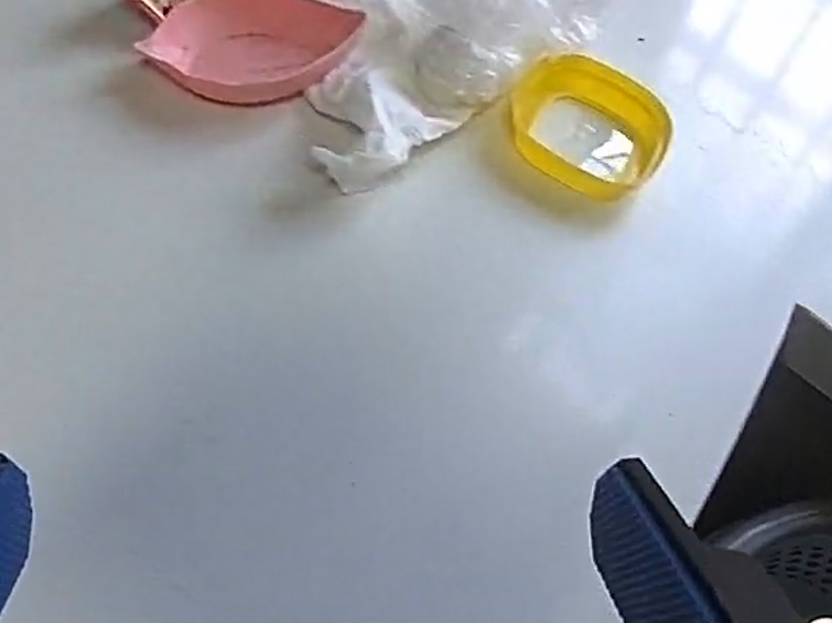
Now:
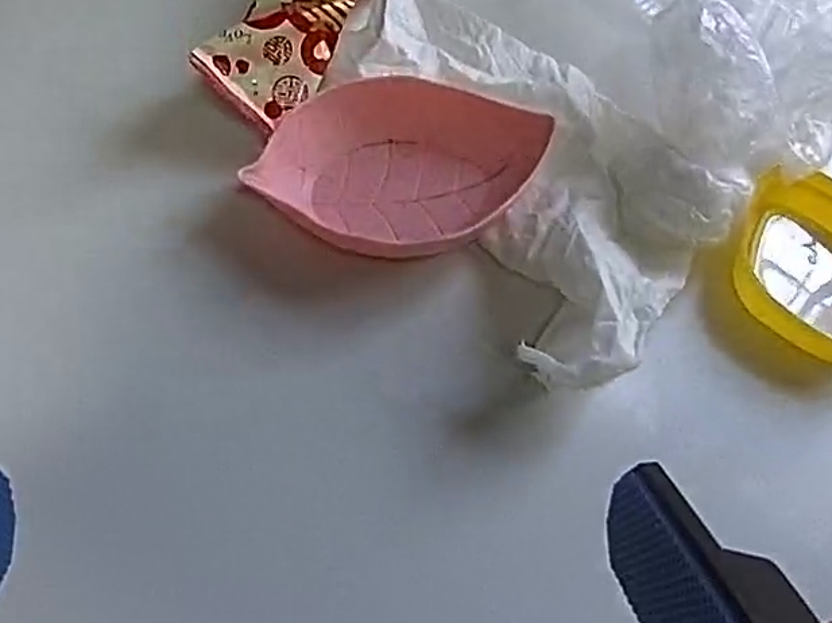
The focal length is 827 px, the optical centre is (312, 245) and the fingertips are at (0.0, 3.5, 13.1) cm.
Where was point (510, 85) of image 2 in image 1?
out of view
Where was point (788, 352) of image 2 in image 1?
[554, 186]
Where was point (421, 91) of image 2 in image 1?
out of view
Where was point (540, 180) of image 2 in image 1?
[352, 55]
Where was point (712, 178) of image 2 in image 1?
[478, 48]
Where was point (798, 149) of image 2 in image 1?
[558, 32]
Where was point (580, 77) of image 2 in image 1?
out of view
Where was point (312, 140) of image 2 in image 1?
[191, 28]
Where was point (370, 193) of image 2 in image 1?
[228, 64]
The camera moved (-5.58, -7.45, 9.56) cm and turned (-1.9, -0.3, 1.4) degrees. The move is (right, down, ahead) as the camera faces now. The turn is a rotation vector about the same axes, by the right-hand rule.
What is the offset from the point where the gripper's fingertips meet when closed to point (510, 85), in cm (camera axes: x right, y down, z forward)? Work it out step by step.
Match in image 1: out of view, so can't triangulate
Depth ≈ 28.0 cm
Right of the camera ≈ 6.9 cm
Down from the camera ≈ -5.6 cm
From the fingertips = (right, down, depth) − fingertips = (6.9, -5.6, 28.0) − (0.0, 3.5, 13.1) = (6.9, -9.1, 14.9) cm
Would the fingertips close on that exact spot? no
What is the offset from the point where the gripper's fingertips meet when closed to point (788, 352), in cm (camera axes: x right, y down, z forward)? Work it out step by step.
Match in image 1: (554, 186)
Lens distortion: too large to triangulate
Depth ≈ 24.7 cm
Right of the camera ≈ 16.3 cm
Down from the camera ≈ 3.7 cm
From the fingertips = (right, down, depth) − fingertips = (16.3, 3.7, 24.7) − (0.0, 3.5, 13.1) = (16.3, 0.2, 11.6) cm
Would the fingertips close on that exact spot? no
